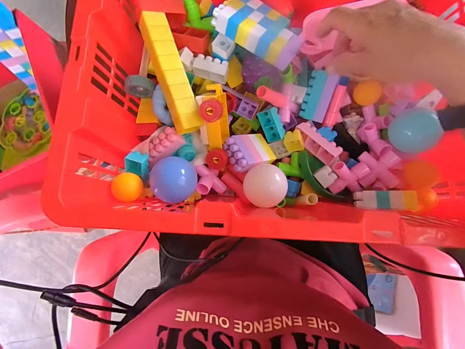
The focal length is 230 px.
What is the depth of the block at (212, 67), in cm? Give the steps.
Edges: (192, 63), (227, 73)
True span ≈ 5.1 cm
Span in the image = √((227 − 192)² + (73 − 63)²) = 36 px
Depth = focal length × true span / span in the image = 230 × 5.1 / 36 = 32.6 cm
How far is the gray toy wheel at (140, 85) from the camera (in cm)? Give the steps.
Edges: (124, 85), (155, 85)
True span ≈ 4.2 cm
Span in the image = 155 − 124 = 31 px
Depth = focal length × true span / span in the image = 230 × 4.2 / 31 = 31.2 cm
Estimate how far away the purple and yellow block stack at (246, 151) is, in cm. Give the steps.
Edges: (229, 162), (270, 148)
True span ≈ 6.1 cm
Span in the image = √((270 − 229)² + (162 − 148)²) = 43 px
Depth = focal length × true span / span in the image = 230 × 6.1 / 43 = 32.6 cm
